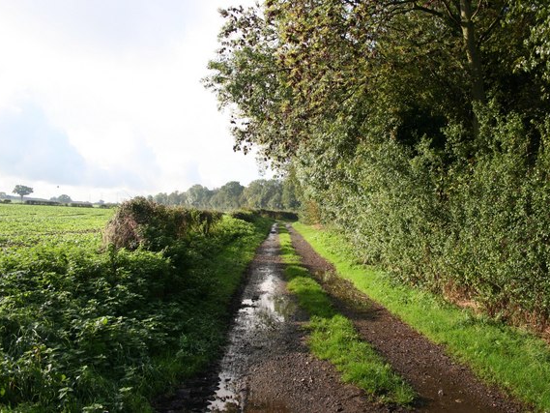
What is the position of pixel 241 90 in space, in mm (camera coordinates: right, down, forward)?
(-1824, -6289, 19805)

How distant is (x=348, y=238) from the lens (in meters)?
19.5

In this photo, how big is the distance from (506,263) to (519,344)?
1.60m

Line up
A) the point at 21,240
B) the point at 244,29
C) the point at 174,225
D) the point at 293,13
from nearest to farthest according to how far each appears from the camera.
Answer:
the point at 293,13
the point at 244,29
the point at 174,225
the point at 21,240

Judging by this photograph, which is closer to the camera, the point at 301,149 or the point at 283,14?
the point at 283,14

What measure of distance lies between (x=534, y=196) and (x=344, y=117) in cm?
845

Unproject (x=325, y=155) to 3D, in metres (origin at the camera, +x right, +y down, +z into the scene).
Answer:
(2.35, -2.38, 16.94)

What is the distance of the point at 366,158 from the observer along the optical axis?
13.8 metres

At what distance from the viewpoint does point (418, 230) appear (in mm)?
10815

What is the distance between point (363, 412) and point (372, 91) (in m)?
10.9

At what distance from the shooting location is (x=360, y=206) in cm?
1512

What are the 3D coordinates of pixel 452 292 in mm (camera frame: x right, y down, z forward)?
(4943, 2388, 10072)

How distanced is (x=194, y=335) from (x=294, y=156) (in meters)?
13.4

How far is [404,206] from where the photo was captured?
11.3 m

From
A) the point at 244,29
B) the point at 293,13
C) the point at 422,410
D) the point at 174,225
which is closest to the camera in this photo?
the point at 422,410

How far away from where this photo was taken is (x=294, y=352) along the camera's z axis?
8152 mm

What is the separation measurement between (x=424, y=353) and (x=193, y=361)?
4932mm

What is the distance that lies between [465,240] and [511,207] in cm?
162

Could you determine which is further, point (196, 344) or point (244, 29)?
point (244, 29)

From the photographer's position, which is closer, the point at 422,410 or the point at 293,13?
the point at 422,410

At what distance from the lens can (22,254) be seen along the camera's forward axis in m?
9.08

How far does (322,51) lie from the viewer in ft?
31.5

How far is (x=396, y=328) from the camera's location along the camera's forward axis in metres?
9.46
